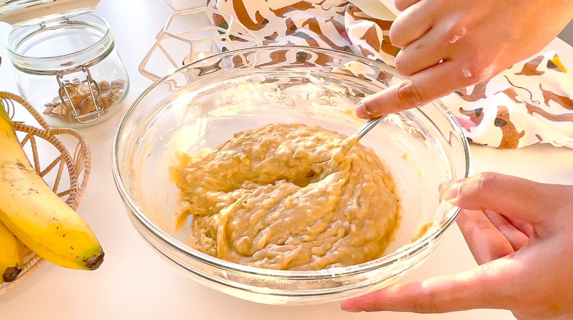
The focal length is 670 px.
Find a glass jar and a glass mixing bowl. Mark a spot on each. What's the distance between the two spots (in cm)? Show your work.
Glass jar: pixel (69, 69), depth ≈ 52.4 cm
Glass mixing bowl: pixel (285, 100), depth ≈ 55.0 cm
Difference in the image plane ≈ 16.9 cm
Depth difference = 55.0 − 52.4 = 2.6 cm
Total distance = √(difference in the image plane² + depth difference²) = √(16.9² + 2.6²) = 17.1 cm
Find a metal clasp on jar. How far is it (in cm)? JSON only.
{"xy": [70, 95], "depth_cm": 54.1}
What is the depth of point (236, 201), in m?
0.47
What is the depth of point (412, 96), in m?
0.43
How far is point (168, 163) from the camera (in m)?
0.51
